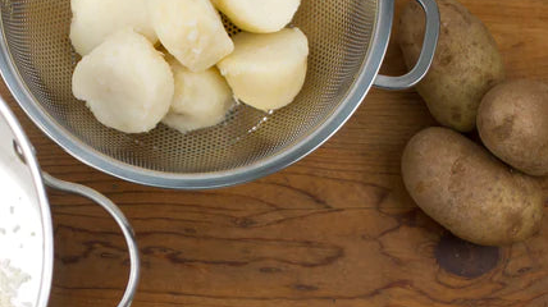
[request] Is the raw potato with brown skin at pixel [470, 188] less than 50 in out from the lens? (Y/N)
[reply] Y
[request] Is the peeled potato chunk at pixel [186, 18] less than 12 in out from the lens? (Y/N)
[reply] N
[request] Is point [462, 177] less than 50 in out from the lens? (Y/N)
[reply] Y
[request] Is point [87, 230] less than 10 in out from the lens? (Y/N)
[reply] N
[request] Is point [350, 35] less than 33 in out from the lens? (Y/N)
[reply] Y
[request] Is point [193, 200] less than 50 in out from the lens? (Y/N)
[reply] Y
